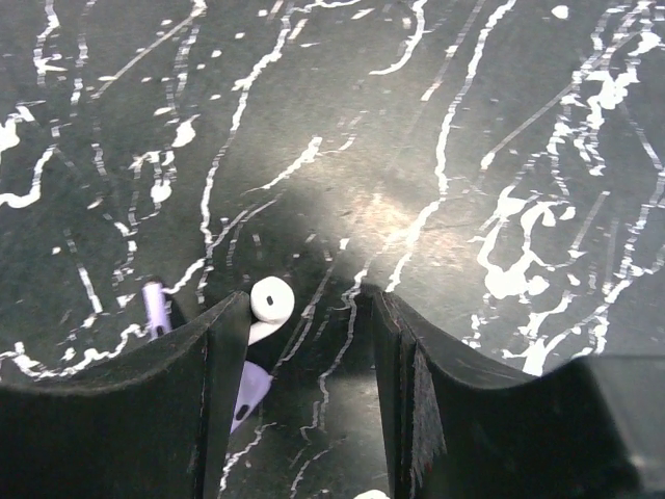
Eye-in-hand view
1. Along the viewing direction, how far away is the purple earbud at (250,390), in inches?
Roughly 5.8 inches
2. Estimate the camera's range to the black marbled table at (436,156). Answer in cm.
Roughly 15.4 centimeters
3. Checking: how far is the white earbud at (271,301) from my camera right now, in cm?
Roughly 14.8 centimeters
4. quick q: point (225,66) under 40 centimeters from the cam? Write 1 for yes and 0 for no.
1
